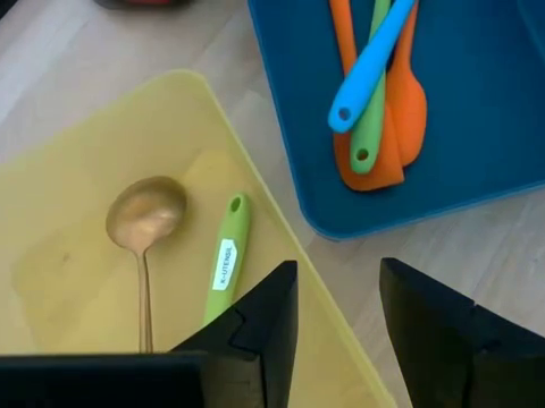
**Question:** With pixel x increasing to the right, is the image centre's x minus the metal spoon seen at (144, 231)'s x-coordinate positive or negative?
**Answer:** positive

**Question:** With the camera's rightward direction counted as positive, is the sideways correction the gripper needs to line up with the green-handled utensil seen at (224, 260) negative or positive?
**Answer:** negative

